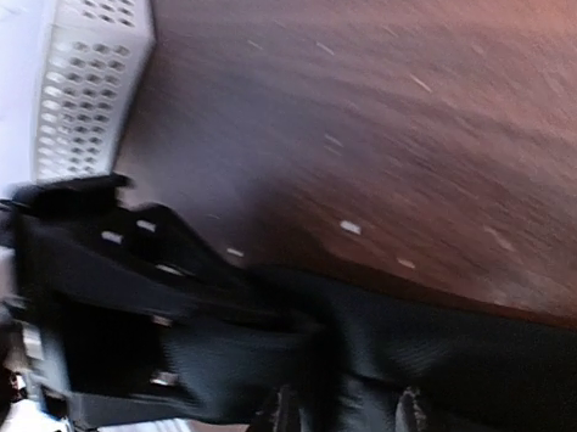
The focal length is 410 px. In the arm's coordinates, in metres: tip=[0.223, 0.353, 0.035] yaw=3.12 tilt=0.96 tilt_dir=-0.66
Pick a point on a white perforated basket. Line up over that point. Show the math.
White perforated basket: at (99, 39)
Going straight down, the gripper lands at: (389, 386)
Error right in the picture: about -0.214 m
Error up in the picture: about 0.171 m
Picture right, in the arm's axes = (cos(yaw), sin(yaw)) = (cos(3.12), sin(3.12)) = (-1.000, 0.022)
Picture up, in the arm's axes = (-sin(yaw), cos(yaw)) = (-0.022, -1.000)
Move = error right * picture right + error up * picture up = -0.214 * (-1.000, 0.022) + 0.171 * (-0.022, -1.000) = (0.210, -0.176) m
New position = tip + move = (0.223, 0.353) + (0.210, -0.176) = (0.433, 0.177) m
Distance to move = sqrt(0.210^2 + (-0.176)^2) = 0.274 m
Lined up to begin with (within 0.02 m)? 0.274 >= 0.02, so no
